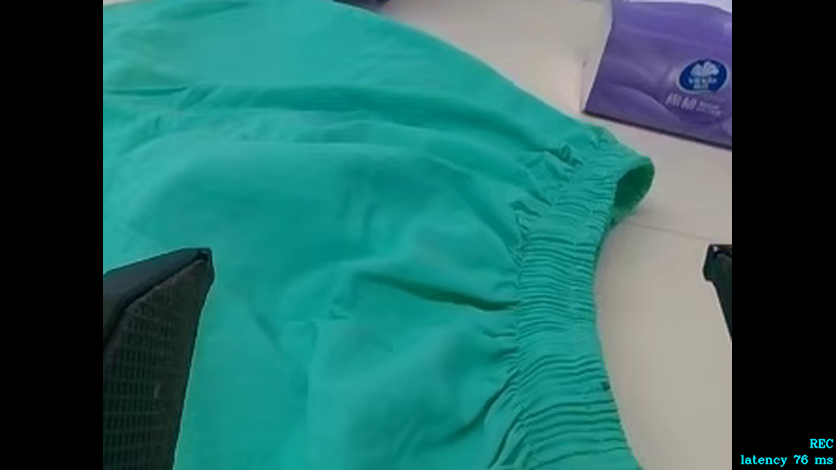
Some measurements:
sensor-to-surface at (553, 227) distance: 30.0 cm
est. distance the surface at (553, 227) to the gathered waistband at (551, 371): 7.8 cm
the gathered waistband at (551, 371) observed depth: 23.7 cm
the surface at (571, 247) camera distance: 29.1 cm
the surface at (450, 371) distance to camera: 23.0 cm
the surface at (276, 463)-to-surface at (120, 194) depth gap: 7.4 cm
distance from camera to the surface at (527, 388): 23.2 cm
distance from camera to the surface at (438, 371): 22.8 cm
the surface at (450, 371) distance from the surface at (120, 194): 13.9 cm
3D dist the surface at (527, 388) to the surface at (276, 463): 8.0 cm
